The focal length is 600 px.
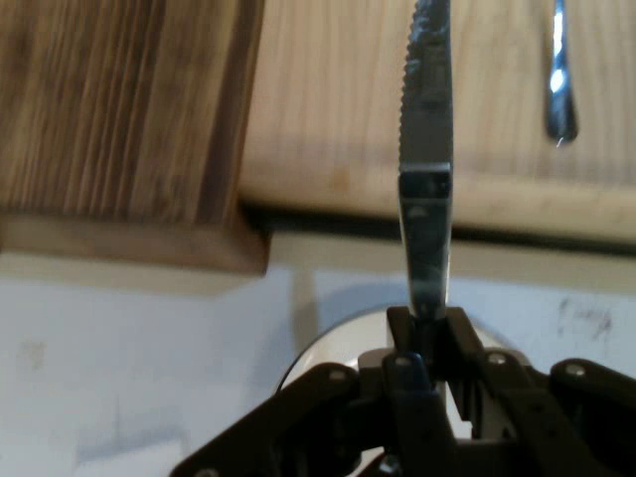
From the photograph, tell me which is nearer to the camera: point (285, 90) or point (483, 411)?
point (483, 411)

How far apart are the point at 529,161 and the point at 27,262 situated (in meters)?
0.358

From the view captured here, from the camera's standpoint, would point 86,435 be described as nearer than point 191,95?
No

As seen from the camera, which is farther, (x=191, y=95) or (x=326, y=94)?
(x=326, y=94)

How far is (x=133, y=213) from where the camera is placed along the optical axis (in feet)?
0.992

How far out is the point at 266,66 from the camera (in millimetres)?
435

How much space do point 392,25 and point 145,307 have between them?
10.48 inches

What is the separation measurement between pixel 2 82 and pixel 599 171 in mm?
368

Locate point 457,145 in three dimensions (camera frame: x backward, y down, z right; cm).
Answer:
(-41.4, -6.4, 9.5)

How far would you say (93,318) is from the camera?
42.0cm

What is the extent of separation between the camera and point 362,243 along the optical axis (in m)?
0.417

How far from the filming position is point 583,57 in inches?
16.58

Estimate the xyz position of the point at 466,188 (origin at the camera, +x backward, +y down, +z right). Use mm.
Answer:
(-321, -26, 79)

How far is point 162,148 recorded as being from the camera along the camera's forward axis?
31.0 cm

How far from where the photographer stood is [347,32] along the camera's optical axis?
436 millimetres

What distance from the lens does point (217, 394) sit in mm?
402

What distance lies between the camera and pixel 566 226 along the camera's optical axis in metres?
0.335

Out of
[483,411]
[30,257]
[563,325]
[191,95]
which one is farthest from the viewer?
[30,257]

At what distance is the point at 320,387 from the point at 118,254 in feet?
0.991

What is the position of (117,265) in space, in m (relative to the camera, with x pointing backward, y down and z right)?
(-0.427, 0.020, -0.142)

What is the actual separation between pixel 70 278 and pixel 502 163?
311mm

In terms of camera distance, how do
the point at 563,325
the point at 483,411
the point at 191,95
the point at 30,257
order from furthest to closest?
the point at 30,257 → the point at 563,325 → the point at 191,95 → the point at 483,411

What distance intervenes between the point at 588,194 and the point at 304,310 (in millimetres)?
192
